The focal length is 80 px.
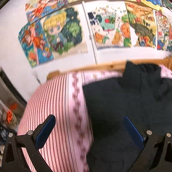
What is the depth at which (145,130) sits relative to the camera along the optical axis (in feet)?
0.19

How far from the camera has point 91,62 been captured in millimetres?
580

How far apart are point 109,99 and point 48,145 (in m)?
0.23

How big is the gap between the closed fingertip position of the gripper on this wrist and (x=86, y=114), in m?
0.13

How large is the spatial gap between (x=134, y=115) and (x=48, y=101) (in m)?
0.28

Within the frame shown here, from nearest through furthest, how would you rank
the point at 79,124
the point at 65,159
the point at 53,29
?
the point at 65,159, the point at 79,124, the point at 53,29

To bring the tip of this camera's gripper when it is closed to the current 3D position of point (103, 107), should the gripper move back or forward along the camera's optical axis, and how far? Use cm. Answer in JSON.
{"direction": "forward", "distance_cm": 10.5}

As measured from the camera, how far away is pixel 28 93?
31.75 inches

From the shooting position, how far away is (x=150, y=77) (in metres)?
0.28

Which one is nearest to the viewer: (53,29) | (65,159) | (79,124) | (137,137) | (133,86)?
(137,137)

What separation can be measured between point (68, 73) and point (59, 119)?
0.20 meters

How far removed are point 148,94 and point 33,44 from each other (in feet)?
2.48

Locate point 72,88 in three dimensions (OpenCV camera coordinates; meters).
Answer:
(-0.047, 0.010, 0.289)

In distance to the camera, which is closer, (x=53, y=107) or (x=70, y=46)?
(x=53, y=107)

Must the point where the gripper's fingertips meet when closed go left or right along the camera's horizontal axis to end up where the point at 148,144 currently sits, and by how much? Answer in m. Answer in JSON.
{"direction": "right", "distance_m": 0.047}

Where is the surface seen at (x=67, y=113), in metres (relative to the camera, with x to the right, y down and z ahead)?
(-0.058, 0.084, 0.235)

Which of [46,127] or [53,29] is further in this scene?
[53,29]

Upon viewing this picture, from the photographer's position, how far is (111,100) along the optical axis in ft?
0.80

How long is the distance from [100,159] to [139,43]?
69.7cm

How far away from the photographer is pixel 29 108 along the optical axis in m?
0.24

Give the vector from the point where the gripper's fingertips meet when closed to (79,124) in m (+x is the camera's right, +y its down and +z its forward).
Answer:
(-0.025, 0.070, 0.097)

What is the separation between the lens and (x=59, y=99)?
25.9 cm

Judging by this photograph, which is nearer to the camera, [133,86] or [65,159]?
[65,159]

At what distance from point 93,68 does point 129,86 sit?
30.8 cm

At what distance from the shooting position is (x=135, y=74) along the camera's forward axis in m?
0.28

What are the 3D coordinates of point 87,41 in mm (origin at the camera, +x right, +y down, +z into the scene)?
(9, -294, 479)

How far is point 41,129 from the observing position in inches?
2.75
